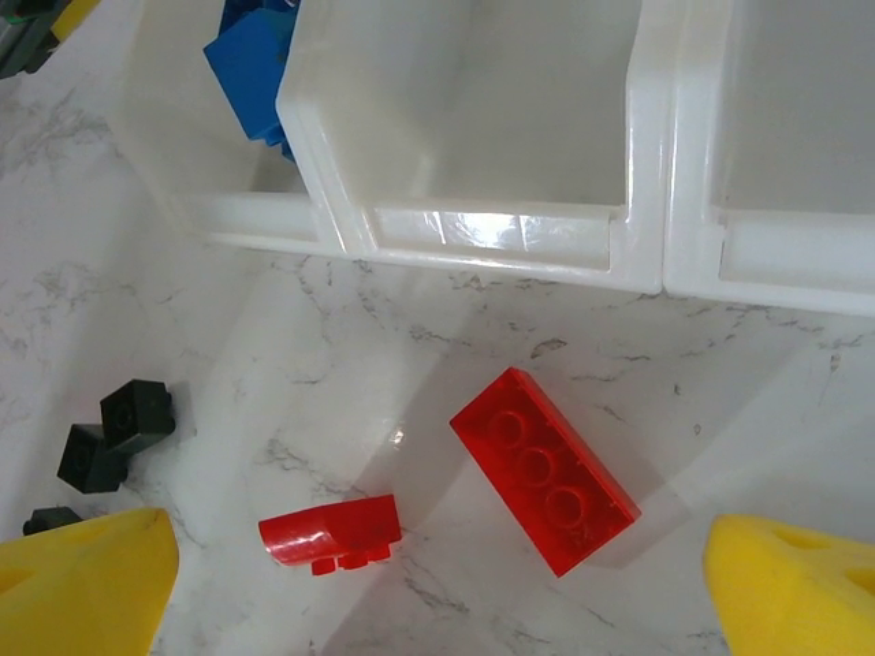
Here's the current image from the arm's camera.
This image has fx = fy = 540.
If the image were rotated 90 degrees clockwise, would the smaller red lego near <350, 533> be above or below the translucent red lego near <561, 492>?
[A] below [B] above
B
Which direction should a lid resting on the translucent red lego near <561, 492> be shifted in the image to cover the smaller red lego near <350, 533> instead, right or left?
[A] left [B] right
A
